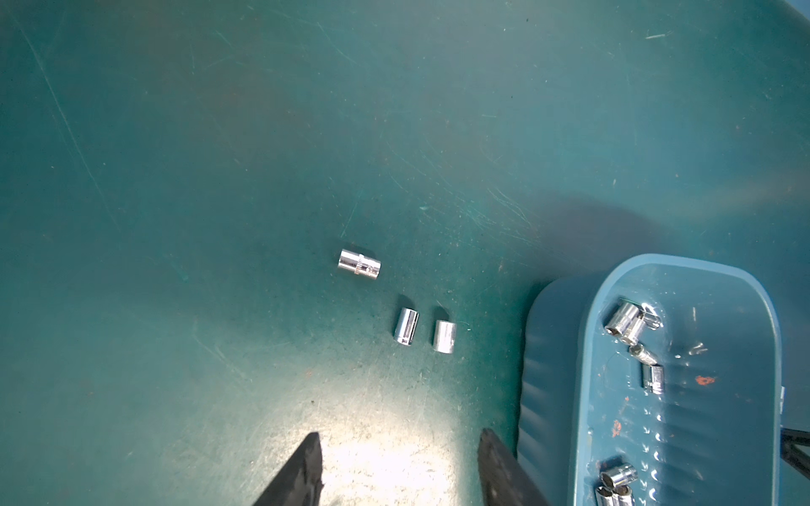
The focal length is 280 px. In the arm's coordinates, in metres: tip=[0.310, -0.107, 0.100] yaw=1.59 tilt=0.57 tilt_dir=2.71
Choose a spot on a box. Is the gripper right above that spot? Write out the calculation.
Box: pixel (713, 439)
Spot straight below the gripper: (365, 354)
Offset right in the picture: about 0.244 m
Offset up in the picture: about -0.064 m
Picture right, in the arm's axes = (cos(yaw), sin(yaw)) = (cos(1.59), sin(1.59)) = (-0.019, 1.000)
Picture up, in the arm's axes = (-sin(yaw), cos(yaw)) = (-1.000, -0.019)
Move = offset right * picture right + offset up * picture up = 0.244 * (-0.019, 1.000) + (-0.064) * (-1.000, -0.019) = (0.059, 0.245) m
Target = tip + move = (0.310, -0.107) + (0.059, 0.245) = (0.369, 0.138) m
Length of the move = sqrt(0.059^2 + 0.245^2) = 0.252 m
Lined up (within 0.02 m)? 0.252 >= 0.02, so no
